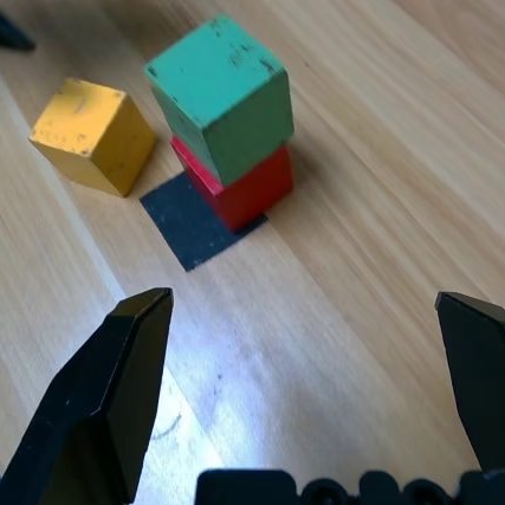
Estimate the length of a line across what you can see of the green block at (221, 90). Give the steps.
Actual size ≈ 5.5 cm
Opposite edges: (181, 39), (270, 153)
Apparent size = sqrt((270 - 181)^2 + (153 - 39)^2) = 145 px
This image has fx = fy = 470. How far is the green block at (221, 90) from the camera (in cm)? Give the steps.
Depth = focal length * actual size / apparent size = 470 * 5.5 / 145 = 17.8 cm
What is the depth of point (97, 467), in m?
0.083
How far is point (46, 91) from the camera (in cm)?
28.4
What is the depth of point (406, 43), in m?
0.265
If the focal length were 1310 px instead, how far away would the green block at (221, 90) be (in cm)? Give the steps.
Depth = focal length * actual size / apparent size = 1310 * 5.5 / 145 = 49.7 cm
